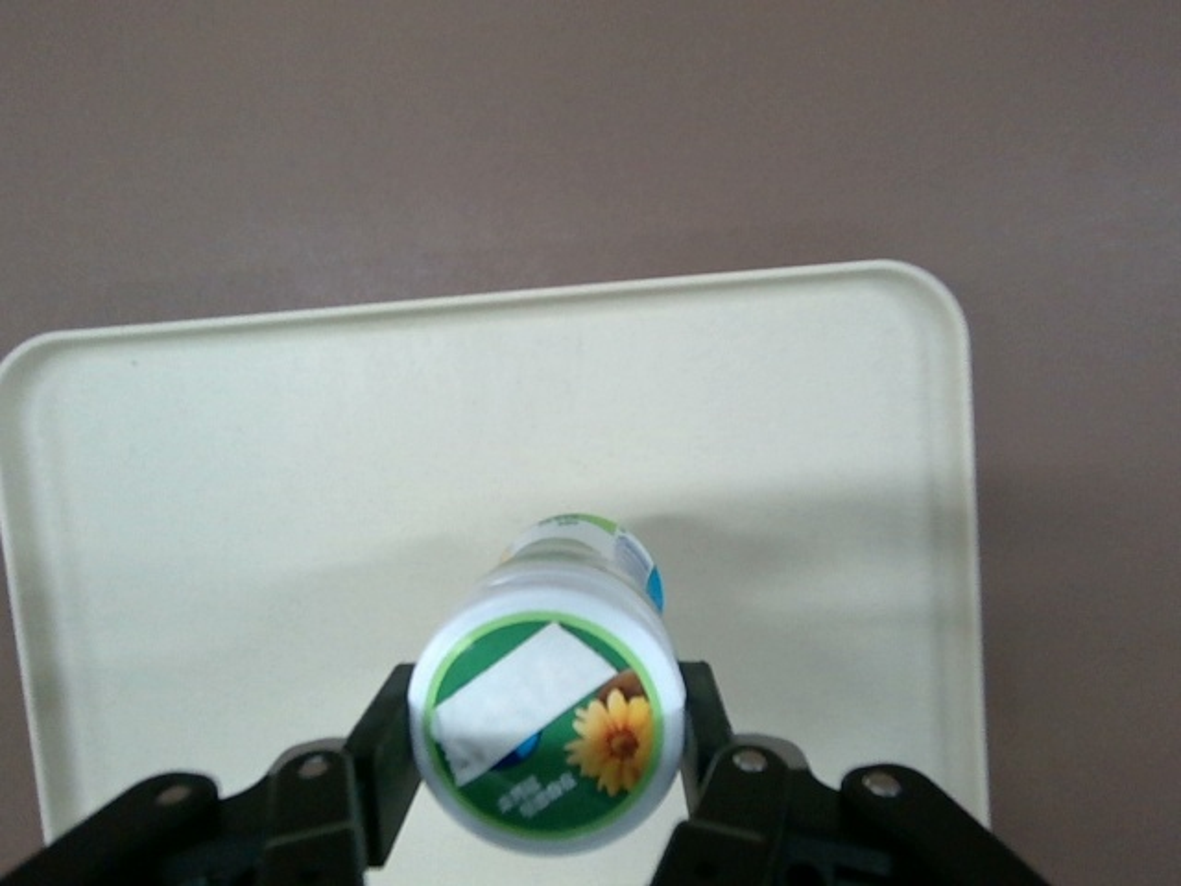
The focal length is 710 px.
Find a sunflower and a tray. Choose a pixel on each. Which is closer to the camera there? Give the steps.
Sunflower: pixel (613, 752), depth ~ 13.5 cm
Tray: pixel (251, 506), depth ~ 29.4 cm
Compare the depths: 13.5 < 29.4
Closer: sunflower
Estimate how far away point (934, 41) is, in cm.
27.9
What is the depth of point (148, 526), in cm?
29.6
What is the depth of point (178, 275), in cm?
29.0
